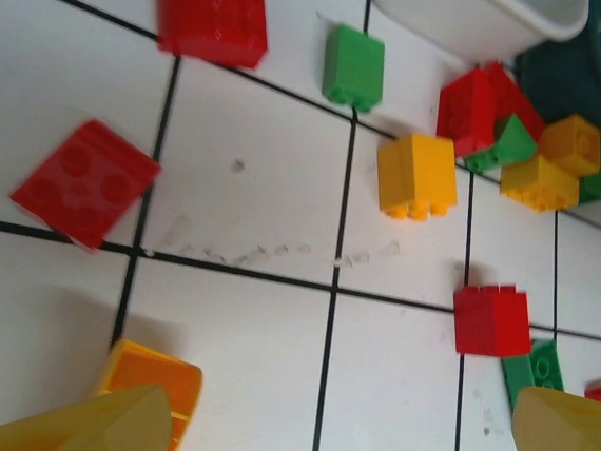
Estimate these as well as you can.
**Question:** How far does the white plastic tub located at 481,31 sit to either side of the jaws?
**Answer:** 8.9 cm right or so.

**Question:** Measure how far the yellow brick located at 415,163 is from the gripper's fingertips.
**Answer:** The gap is 16.0 cm.

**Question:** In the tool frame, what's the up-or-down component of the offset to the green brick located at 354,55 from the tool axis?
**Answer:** Move 6.9 cm up.

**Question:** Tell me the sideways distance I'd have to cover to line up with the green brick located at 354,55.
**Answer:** 0.8 cm right, approximately.

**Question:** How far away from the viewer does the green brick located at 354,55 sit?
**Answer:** Somewhere near 23.1 cm.

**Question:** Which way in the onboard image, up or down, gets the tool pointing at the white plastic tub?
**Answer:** I'd say up.

